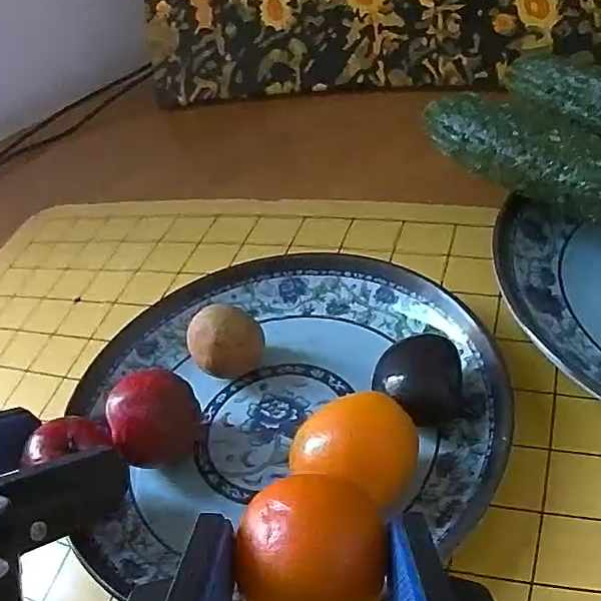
1. Compared to the orange at pixel (310, 542), which way vertically is the tan fruit at pixel (225, 339) in the image, down or up?
A) up
B) down
A) up
2. Relative to where the orange at pixel (310, 542) is, is the dark fruit at pixel (421, 371) farther from the lens or closer to it?
A) farther
B) closer
A) farther
3. Is the dark fruit at pixel (421, 371) narrower than a width of 4 cm?
A) No
B) Yes
B) Yes
